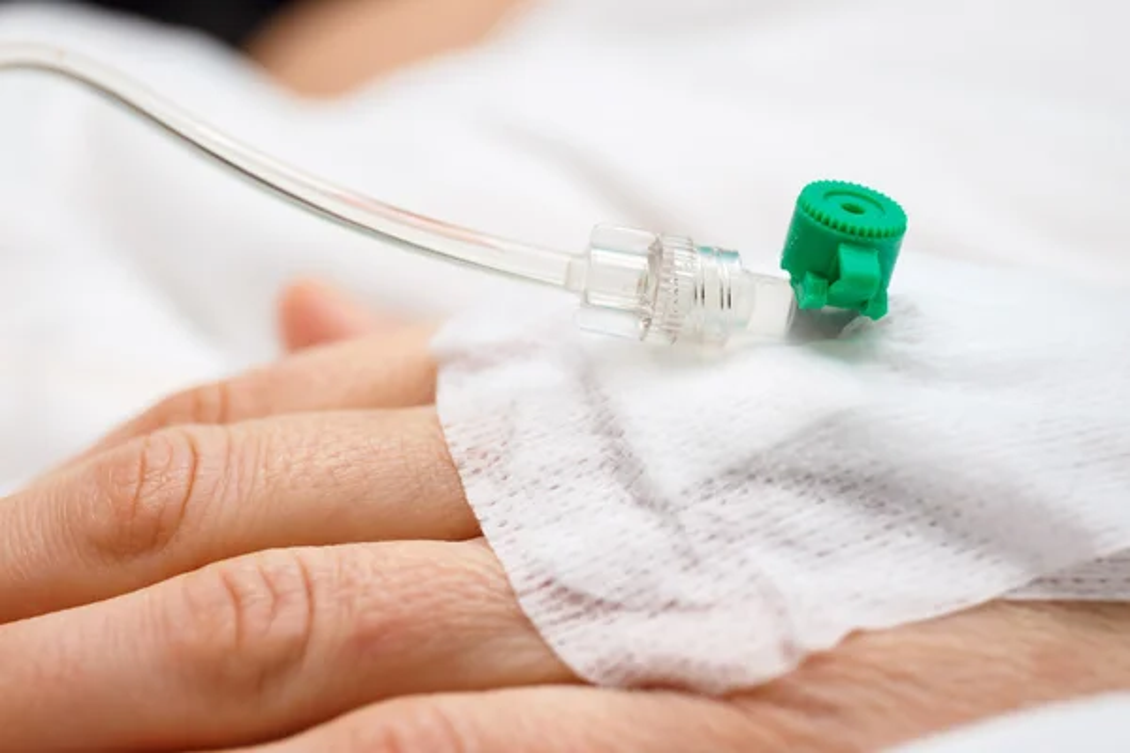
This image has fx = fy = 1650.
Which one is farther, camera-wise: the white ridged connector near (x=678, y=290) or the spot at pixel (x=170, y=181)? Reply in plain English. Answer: Of the white ridged connector near (x=678, y=290) and the spot at pixel (x=170, y=181), the more distant from the viewpoint is the spot at pixel (x=170, y=181).
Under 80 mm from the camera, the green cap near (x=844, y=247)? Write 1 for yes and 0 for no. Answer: 0
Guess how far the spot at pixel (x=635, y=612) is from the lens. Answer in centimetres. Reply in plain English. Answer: The distance between the lens and the spot at pixel (x=635, y=612) is 17.8 cm.
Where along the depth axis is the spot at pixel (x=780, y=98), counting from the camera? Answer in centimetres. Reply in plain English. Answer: Relative to the camera, the spot at pixel (x=780, y=98) sits at a depth of 29.0 cm.
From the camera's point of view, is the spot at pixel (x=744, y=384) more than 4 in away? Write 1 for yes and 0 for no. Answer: 1
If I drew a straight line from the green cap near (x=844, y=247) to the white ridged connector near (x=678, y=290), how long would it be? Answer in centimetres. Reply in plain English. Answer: The segment joining the green cap near (x=844, y=247) and the white ridged connector near (x=678, y=290) has a length of 2.1 cm.
